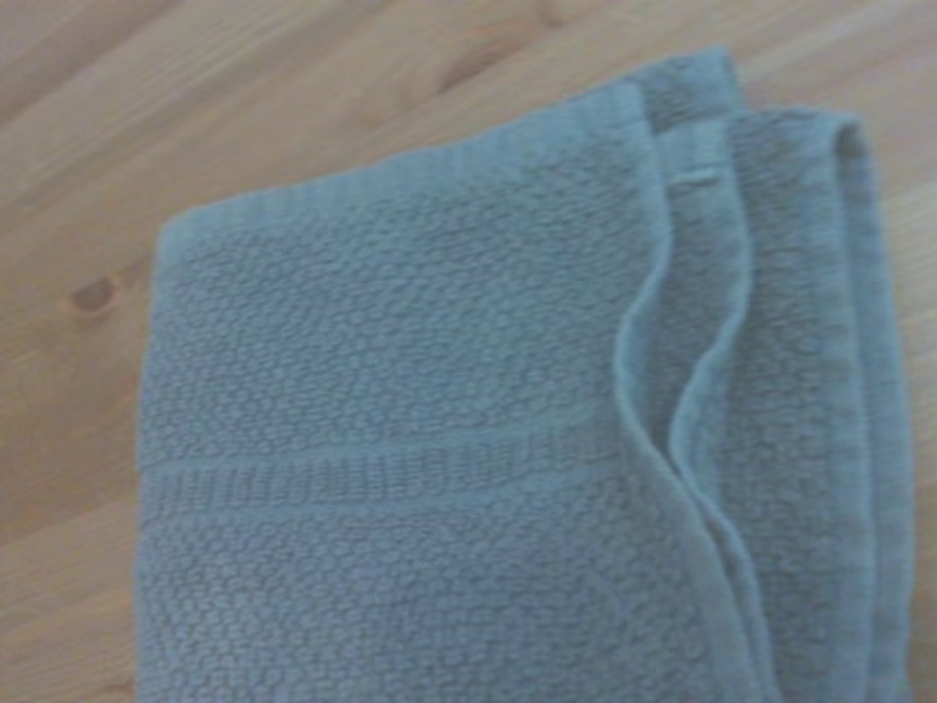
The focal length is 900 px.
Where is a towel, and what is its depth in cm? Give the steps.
Pixel: (524, 409)
Edges: (144, 375), (901, 375)
Apparent size = 901 - 144 = 757 px
Real size ≈ 19.9 cm
Distance from the camera = focal length · real size / apparent size = 900 · 19.9 / 757 = 23.7 cm
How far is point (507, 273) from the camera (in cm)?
23.2
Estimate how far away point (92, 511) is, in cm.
32.3
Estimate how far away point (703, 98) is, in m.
0.23
